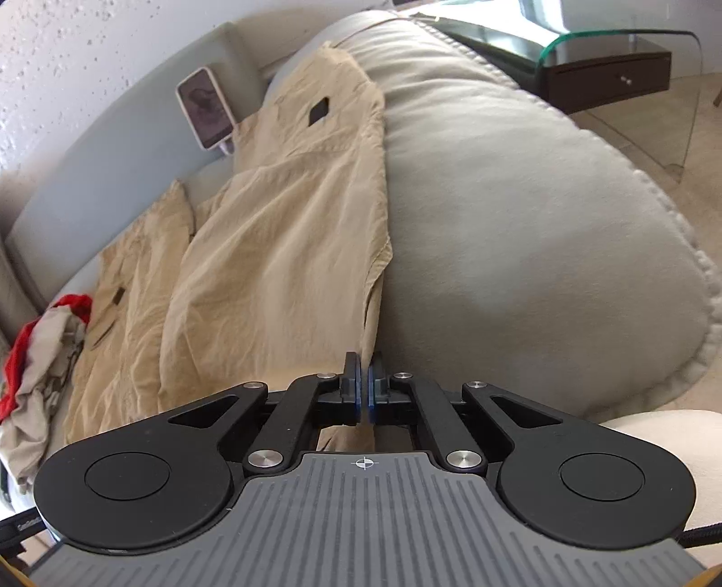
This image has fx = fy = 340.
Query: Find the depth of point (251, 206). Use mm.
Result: 267 millimeters.
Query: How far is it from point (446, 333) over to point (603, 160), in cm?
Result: 14.6 centimeters.
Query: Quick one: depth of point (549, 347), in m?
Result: 0.135 meters.
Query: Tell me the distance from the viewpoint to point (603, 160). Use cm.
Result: 15.9 centimeters.
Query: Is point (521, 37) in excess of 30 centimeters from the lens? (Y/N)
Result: Y.
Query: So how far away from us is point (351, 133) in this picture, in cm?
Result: 24.7 centimeters.
